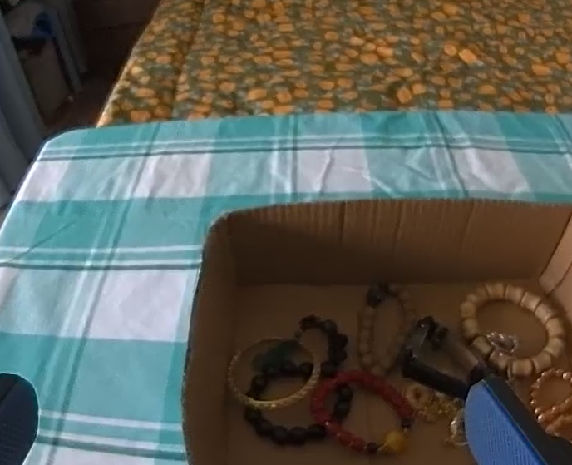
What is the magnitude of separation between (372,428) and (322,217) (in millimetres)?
156

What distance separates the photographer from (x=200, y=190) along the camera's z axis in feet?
1.728

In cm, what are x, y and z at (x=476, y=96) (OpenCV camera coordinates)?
(46.3, -32.6, 115.0)

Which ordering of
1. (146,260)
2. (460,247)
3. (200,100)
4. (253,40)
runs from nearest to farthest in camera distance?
(460,247), (146,260), (200,100), (253,40)

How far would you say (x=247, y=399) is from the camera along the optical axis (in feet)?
1.107

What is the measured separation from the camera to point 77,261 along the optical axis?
1.517 ft

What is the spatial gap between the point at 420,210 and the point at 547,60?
123.9 cm

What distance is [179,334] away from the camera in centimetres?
40.2

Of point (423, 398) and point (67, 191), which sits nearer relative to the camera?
point (423, 398)

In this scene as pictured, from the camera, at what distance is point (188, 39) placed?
1441mm

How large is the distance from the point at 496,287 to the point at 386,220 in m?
0.117

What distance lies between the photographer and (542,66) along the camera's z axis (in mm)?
1270

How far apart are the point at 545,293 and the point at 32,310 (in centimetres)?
45.5

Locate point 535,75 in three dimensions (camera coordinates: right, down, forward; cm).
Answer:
(68.4, -42.3, 123.3)

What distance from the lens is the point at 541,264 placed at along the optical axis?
407 millimetres

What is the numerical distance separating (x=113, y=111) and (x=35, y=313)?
791mm

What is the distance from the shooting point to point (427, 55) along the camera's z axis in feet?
4.285

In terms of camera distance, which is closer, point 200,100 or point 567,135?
point 567,135

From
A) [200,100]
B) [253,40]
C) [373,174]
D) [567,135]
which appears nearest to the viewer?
[373,174]

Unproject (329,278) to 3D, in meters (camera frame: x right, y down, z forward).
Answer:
(0.036, 0.037, 0.421)

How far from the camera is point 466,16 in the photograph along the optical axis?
1.498 metres

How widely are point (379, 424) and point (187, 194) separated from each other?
30.3cm

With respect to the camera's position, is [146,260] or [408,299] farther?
[146,260]
